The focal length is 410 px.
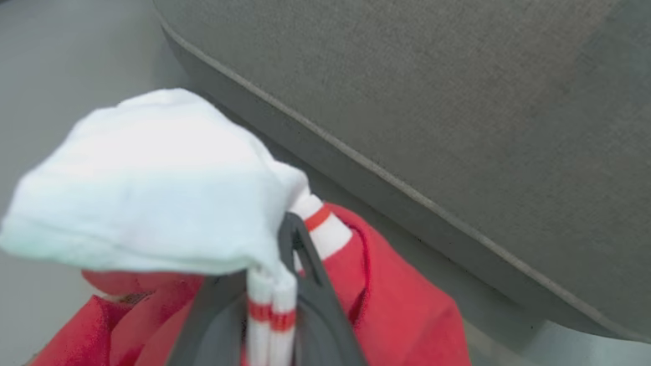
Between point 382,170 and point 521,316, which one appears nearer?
point 382,170

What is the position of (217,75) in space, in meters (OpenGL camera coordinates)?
(-0.099, 0.100, -0.372)

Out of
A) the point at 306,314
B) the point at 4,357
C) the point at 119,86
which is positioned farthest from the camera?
the point at 119,86

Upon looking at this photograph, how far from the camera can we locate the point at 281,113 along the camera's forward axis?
1.184 feet

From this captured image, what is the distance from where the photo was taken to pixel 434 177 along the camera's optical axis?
327mm

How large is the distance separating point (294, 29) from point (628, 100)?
0.673ft

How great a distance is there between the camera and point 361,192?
0.400 meters

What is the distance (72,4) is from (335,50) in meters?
0.424

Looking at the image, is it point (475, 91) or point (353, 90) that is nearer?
point (475, 91)

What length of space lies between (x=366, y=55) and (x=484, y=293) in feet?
0.982

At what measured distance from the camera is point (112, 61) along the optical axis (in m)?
0.470

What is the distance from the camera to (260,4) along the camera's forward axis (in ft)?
0.992

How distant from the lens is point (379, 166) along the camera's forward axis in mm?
349

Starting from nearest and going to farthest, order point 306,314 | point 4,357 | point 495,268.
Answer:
point 306,314 → point 4,357 → point 495,268

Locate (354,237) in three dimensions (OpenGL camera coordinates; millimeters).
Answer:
(8, -15, -118)

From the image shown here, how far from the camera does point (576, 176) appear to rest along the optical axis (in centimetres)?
27.8

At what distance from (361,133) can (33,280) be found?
303mm

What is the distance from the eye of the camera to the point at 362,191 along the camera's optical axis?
397 mm

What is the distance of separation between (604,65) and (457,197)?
124mm

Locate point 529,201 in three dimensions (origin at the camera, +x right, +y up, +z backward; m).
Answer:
(0.138, -0.013, -0.303)

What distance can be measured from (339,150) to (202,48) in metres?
0.152

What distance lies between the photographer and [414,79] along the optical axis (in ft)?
0.935

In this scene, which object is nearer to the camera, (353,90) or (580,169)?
(580,169)
